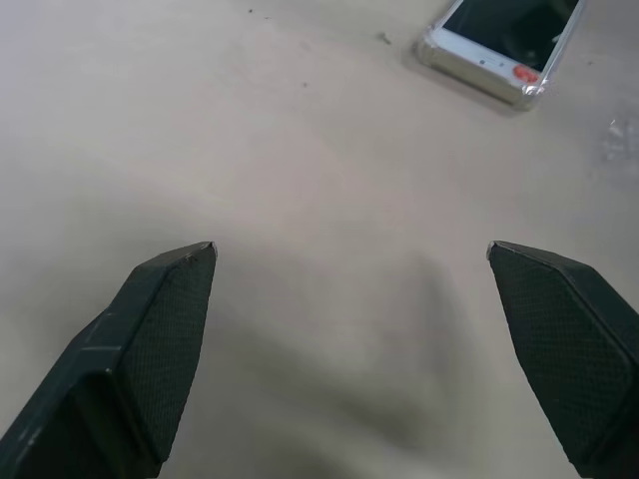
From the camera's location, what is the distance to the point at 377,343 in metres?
0.111

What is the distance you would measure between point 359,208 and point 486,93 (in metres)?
0.089

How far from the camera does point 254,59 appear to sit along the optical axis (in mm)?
167

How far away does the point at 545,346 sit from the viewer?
0.076 metres

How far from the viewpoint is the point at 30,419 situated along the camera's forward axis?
0.051m

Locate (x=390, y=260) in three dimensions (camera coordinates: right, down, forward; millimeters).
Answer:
(22, 6, 124)

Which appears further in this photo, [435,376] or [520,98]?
[520,98]

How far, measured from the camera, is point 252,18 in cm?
18.0

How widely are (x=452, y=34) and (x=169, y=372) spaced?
0.589ft

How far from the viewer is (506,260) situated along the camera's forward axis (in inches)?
3.72

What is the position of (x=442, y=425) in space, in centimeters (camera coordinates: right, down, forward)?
(3.1, 4.8, 10.0)

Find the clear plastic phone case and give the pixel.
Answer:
(469,81)

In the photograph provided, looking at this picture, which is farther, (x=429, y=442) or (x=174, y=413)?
(x=429, y=442)

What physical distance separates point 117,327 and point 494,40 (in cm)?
19.0

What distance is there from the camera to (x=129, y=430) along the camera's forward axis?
6.1 cm

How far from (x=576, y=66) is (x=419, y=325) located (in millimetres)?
155

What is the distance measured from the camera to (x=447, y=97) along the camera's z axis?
168mm

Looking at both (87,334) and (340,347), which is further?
(340,347)
